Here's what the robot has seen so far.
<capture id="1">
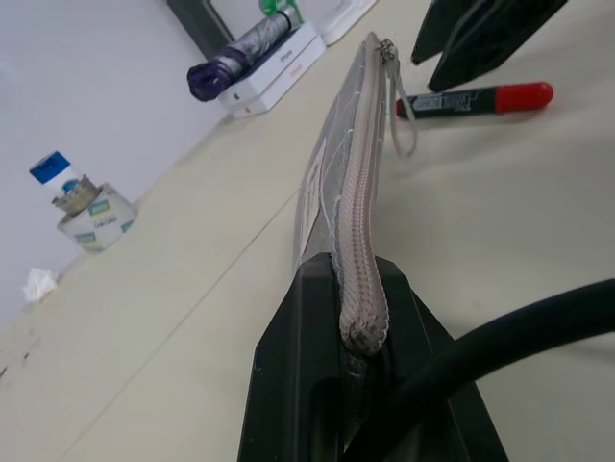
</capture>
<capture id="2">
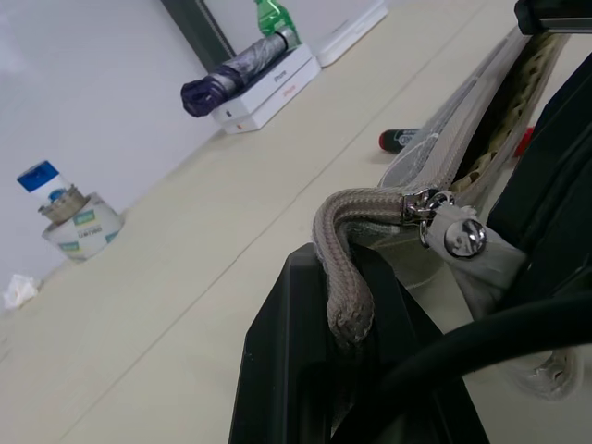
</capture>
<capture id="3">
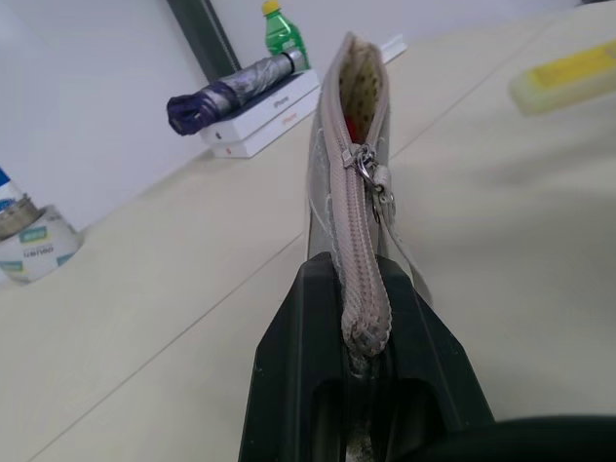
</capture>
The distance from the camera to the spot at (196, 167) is 0.575 m.
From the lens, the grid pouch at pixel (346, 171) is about 0.086 m away.
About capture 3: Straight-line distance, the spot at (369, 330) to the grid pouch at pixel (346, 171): 0.039 m.
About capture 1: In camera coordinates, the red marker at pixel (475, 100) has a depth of 0.264 m.
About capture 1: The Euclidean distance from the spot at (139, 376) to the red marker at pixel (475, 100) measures 0.307 m.
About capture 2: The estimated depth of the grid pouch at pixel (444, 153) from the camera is 0.097 m.
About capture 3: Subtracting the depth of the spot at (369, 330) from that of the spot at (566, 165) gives 0.180 m.
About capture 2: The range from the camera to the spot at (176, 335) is 0.264 m.
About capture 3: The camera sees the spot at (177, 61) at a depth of 0.838 m.
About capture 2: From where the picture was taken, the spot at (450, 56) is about 0.384 m away.
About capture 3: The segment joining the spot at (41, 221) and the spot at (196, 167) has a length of 0.211 m.
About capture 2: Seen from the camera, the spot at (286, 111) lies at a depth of 0.538 m.
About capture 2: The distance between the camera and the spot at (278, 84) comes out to 0.552 m.
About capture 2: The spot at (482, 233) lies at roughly 0.070 m from the camera.
